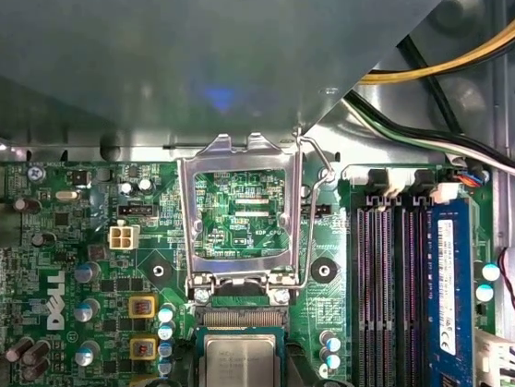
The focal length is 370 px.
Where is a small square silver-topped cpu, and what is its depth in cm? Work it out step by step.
Location: (241, 375)
Opposite edges: (204, 373), (278, 373)
Size in the image = 278 − 204 = 74 px
Physical size ≈ 3.1 cm
Distance from the camera = focal length × physical size / size in the image = 370 × 3.1 / 74 = 15.5 cm
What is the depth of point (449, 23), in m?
0.183
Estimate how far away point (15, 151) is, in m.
0.174
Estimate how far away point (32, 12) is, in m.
0.064
